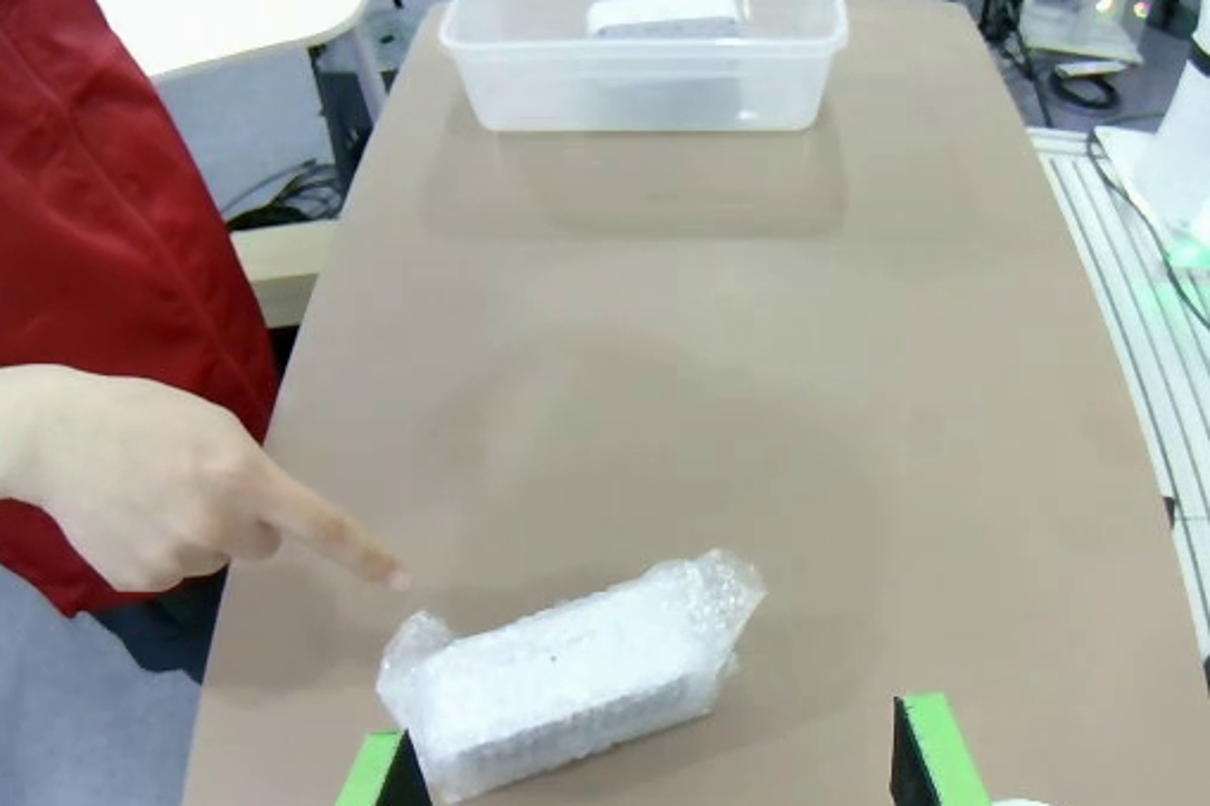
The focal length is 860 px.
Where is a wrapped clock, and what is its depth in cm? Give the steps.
Position in the image: (571, 678)
Opposite edges: (397, 722), (763, 594)
Apparent size = √((763 - 397)² + (722 - 594)²) = 388 px
Actual size ≈ 17.7 cm
Depth = focal length × actual size / apparent size = 860 × 17.7 / 388 = 39.2 cm
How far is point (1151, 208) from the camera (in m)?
0.820
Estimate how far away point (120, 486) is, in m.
0.318
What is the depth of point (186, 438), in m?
0.328
